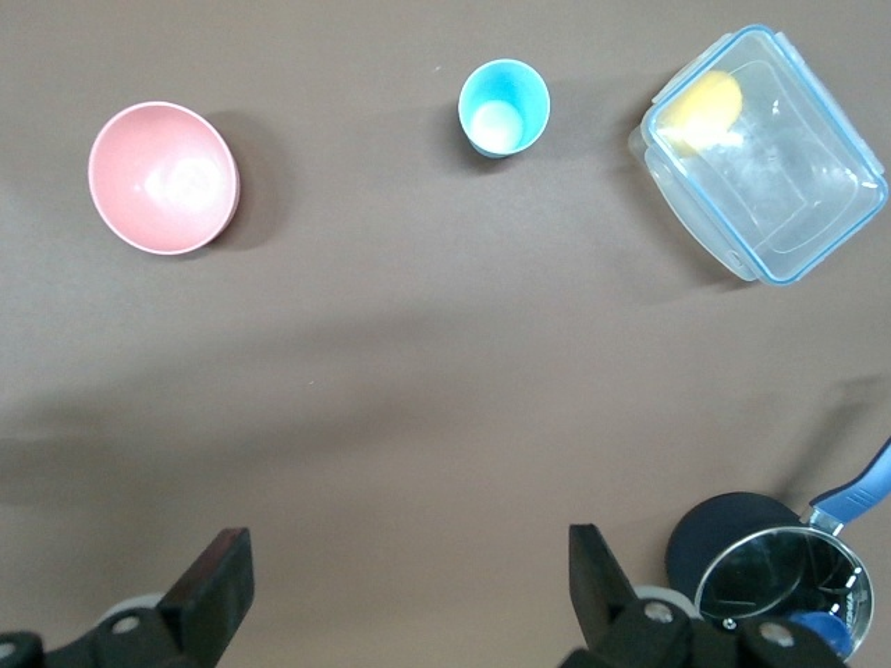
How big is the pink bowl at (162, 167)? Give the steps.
Actual span ≈ 13.3 cm
Edge pixels: (112, 229), (212, 128)
Span in pixels = √((212 − 112)² + (229 − 128)²) = 142 px
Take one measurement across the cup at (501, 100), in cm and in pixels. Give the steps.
Actual span ≈ 8.8 cm
Edge pixels: (489, 63), (518, 150)
Span in pixels = √((518 − 489)² + (150 − 63)²) = 92 px
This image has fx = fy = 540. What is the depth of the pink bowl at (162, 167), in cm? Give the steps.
Distance from the camera = focal length × actual span / span in pixels = 540 × 13.3 / 142 = 50.6 cm
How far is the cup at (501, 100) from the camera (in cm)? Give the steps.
Distance from the camera = focal length × actual span / span in pixels = 540 × 8.8 / 92 = 51.7 cm
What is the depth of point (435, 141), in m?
0.53
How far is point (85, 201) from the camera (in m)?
0.54
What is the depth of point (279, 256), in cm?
54.8
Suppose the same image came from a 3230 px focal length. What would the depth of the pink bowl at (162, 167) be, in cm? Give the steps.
Distance from the camera = focal length × actual span / span in pixels = 3230 × 13.3 / 142 = 302.5 cm
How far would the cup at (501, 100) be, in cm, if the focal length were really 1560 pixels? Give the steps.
Distance from the camera = focal length × actual span / span in pixels = 1560 × 8.8 / 92 = 149.2 cm
